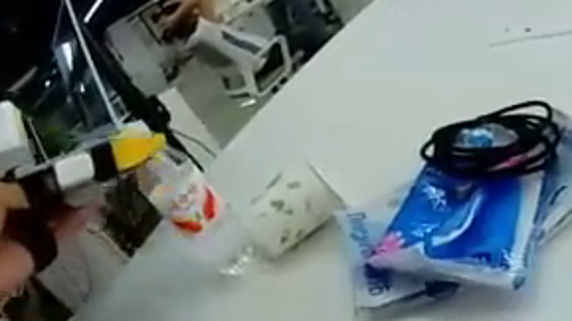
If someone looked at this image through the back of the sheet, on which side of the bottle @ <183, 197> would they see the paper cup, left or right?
Left

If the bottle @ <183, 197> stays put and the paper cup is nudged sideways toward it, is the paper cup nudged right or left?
Left

